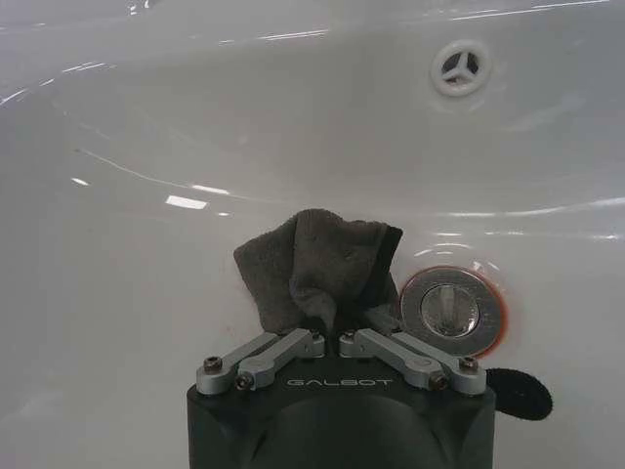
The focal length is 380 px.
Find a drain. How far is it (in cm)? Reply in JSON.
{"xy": [461, 67], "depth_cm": 19.6}
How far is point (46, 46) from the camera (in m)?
0.249
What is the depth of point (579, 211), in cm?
22.4
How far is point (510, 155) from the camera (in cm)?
21.8
